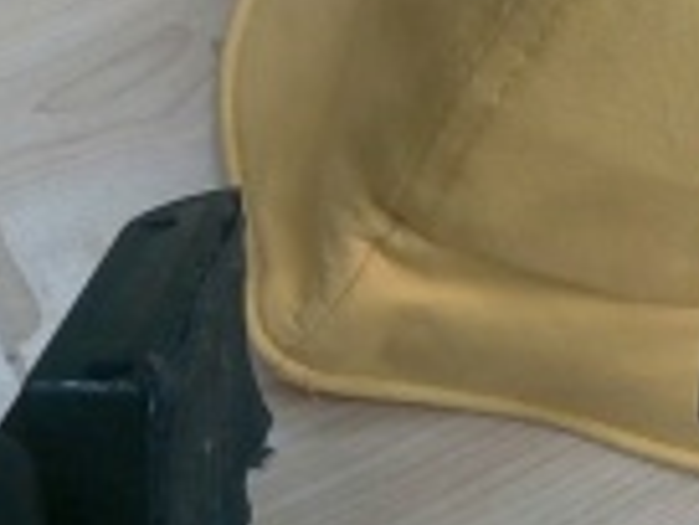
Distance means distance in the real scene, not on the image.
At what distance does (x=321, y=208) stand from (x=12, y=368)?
0.231 ft

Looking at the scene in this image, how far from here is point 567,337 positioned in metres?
0.192

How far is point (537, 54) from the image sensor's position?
0.155 metres

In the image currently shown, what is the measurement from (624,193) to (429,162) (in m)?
0.030

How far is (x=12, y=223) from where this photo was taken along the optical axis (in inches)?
9.01

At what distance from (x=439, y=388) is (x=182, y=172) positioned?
7.1 cm

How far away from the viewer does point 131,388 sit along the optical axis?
7.5 centimetres

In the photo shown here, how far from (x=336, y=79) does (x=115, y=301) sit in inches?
5.55

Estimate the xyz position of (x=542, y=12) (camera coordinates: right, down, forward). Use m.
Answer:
(0.026, -0.034, 0.151)

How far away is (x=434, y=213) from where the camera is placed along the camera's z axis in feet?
0.586

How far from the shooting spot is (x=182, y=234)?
9.8cm

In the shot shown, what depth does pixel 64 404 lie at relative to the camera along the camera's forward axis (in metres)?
0.076

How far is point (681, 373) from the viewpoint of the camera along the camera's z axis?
0.639 ft

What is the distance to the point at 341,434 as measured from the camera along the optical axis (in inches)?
8.51

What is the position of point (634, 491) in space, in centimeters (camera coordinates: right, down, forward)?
(5.5, 4.4, 21.5)

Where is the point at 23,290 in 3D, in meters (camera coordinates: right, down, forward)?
(-0.065, 0.006, 0.224)
